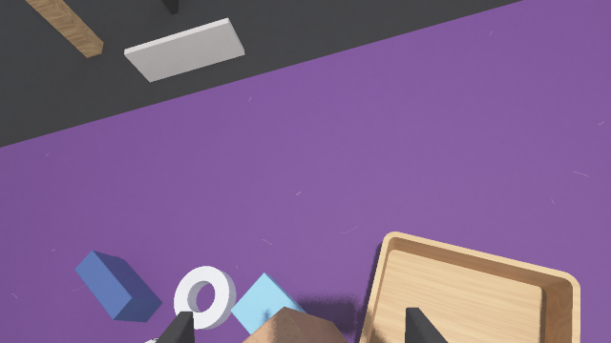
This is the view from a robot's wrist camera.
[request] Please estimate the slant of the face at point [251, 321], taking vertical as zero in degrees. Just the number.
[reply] 90
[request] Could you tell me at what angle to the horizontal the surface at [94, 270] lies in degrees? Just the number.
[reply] 0
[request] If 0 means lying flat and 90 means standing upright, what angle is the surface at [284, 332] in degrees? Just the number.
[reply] 0
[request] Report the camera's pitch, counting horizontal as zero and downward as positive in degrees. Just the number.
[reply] 61
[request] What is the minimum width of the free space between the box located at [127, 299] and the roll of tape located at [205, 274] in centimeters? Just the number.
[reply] 2.6
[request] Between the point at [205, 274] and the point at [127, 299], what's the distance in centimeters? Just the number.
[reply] 7.7
